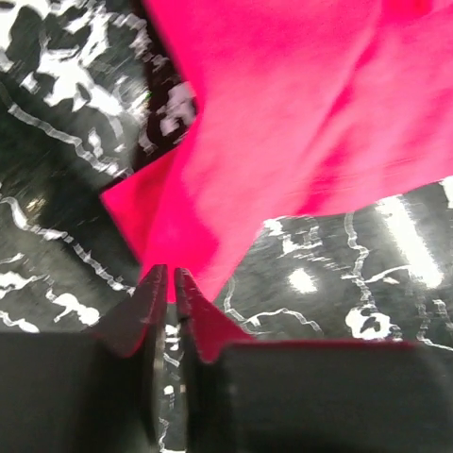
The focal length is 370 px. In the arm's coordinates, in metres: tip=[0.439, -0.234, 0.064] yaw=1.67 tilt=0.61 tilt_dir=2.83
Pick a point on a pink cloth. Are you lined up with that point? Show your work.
Pink cloth: at (336, 104)
Going straight down, the gripper lands at: (159, 259)
Offset right in the picture ≈ 0.091 m
Offset up in the picture ≈ 0.069 m
Picture right, in the arm's axes = (cos(yaw), sin(yaw)) = (cos(1.67), sin(1.67)) = (-0.099, 0.995)
Picture up, in the arm's axes = (-sin(yaw), cos(yaw)) = (-0.995, -0.099)
Move = offset right × picture right + offset up × picture up = 0.091 × (-0.099, 0.995) + 0.069 × (-0.995, -0.099) = (-0.078, 0.084) m
Goal = tip + move = (0.439, -0.234) + (-0.078, 0.084) = (0.361, -0.150) m
Distance to move = √((-0.078)² + 0.084²) = 0.115 m
Lined up (within 0.02 m)? 0.115 ≥ 0.02, so no
